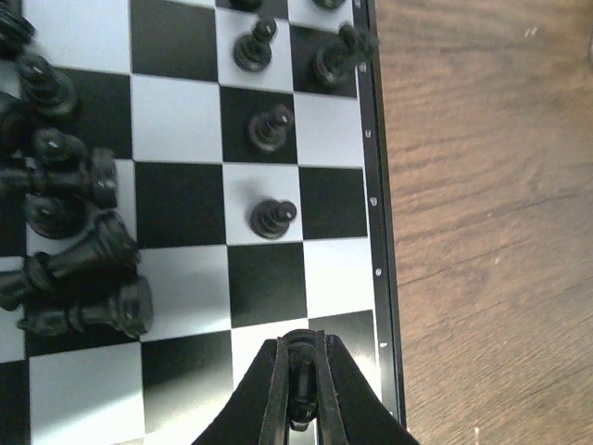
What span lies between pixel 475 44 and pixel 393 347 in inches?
7.52

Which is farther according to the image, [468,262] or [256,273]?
[468,262]

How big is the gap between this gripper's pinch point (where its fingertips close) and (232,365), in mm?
51

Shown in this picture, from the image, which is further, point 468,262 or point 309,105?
point 468,262

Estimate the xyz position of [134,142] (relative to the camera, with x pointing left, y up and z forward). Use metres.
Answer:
(0.059, 0.030, 0.129)

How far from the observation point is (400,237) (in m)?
0.191

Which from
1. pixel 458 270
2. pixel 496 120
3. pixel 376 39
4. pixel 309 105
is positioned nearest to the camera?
pixel 376 39

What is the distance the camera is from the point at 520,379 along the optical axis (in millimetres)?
217

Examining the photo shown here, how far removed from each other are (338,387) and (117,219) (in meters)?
0.083

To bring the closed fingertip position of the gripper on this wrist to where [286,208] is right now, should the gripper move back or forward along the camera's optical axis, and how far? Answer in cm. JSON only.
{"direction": "forward", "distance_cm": 2.9}

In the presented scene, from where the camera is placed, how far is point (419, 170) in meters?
0.199

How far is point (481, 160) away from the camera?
8.59 inches

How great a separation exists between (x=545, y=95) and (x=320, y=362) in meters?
0.264

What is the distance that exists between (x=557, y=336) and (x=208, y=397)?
224 mm

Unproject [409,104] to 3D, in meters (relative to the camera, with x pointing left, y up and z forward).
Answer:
(-0.060, 0.067, 0.200)

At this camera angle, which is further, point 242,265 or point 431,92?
point 431,92

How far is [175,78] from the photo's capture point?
0.446 ft

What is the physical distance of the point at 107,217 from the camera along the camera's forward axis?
10.9 cm

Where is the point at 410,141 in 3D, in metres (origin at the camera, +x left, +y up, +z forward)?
(-0.061, 0.046, 0.198)

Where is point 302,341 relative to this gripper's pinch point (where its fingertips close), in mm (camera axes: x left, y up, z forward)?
(0, 3, 3)

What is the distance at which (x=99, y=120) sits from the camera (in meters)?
0.125

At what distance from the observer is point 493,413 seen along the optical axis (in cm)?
20.7

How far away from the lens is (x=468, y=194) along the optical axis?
8.33 inches

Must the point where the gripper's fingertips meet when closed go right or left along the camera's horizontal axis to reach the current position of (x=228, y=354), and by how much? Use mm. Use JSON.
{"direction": "left", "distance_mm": 27}

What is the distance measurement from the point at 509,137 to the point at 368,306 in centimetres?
15.4

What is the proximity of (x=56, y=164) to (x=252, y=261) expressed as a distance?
72 millimetres

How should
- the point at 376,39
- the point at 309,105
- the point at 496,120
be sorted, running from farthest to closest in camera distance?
1. the point at 496,120
2. the point at 309,105
3. the point at 376,39
